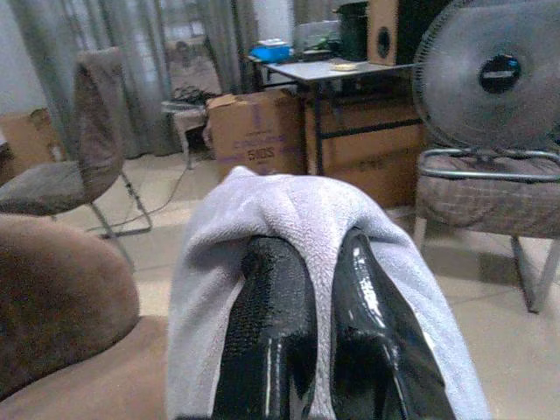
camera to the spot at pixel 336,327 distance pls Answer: Approx. 0.063 m.
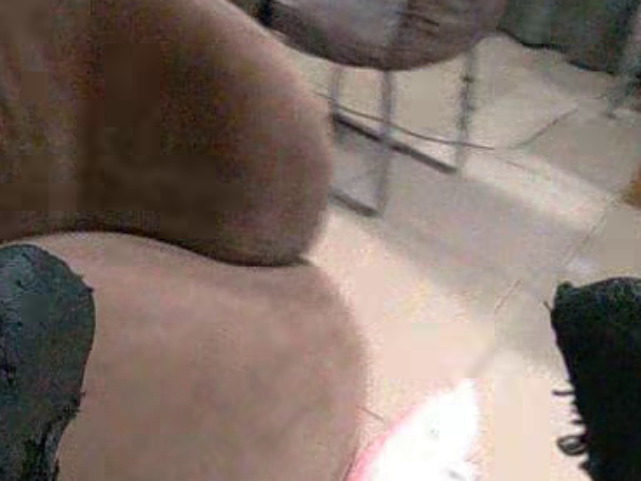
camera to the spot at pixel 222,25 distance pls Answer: Approx. 0.810 m.
